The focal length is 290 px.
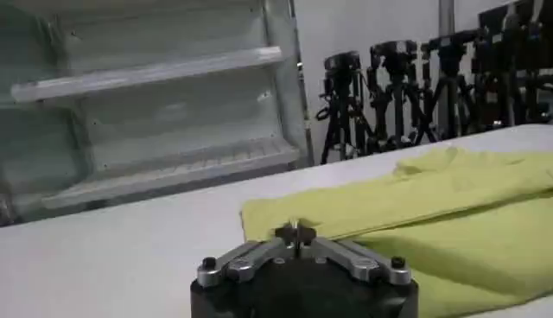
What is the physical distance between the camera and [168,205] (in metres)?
0.524

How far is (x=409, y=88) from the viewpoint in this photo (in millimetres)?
1269

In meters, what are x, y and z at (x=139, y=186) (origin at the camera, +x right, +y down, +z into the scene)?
(-0.488, 0.083, 1.005)

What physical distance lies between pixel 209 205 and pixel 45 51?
4.045 feet

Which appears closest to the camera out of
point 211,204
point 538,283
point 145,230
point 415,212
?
point 538,283

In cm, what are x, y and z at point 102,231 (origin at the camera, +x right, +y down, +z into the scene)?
(-27.9, 10.9, 45.2)

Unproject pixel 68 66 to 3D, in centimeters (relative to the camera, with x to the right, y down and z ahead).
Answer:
(-92.3, -42.3, 124.9)

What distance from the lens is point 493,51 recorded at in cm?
132.1

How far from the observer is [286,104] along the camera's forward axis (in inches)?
45.93

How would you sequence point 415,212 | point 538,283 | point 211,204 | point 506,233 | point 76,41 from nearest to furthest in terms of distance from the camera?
point 538,283 → point 506,233 → point 415,212 → point 211,204 → point 76,41

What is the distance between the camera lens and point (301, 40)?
1.564 metres

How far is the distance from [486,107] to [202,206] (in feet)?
4.191

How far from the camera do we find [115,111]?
1.294 metres

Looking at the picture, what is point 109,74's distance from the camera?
0.942m

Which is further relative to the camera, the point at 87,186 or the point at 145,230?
the point at 87,186

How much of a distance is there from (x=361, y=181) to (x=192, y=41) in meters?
1.174

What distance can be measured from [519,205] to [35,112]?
1426 mm

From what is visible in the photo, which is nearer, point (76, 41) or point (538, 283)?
point (538, 283)

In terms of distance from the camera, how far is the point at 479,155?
0.499 metres

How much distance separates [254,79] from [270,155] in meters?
0.482

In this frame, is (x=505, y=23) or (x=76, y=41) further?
(x=505, y=23)

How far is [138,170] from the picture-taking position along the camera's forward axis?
1.159 metres

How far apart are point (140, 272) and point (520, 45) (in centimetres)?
165.2
